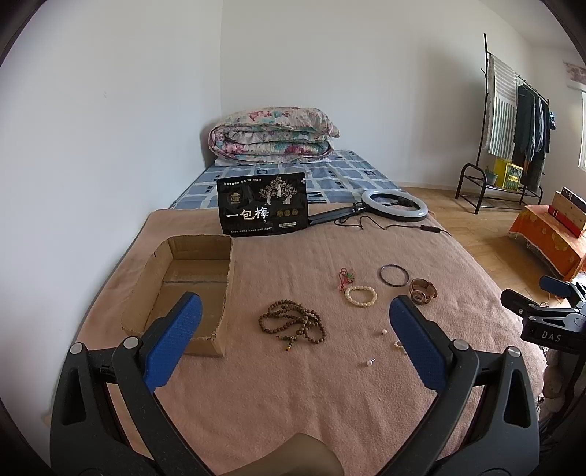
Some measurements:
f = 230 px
Does the black bag @ [253, 204] measure wider than 0.1 m? Answer in JSON.
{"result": true}
hey, quick one: which side does the cardboard box @ [196, 263] need to scoot toward to be centred horizontally in the picture? Answer in JSON.
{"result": "right"}
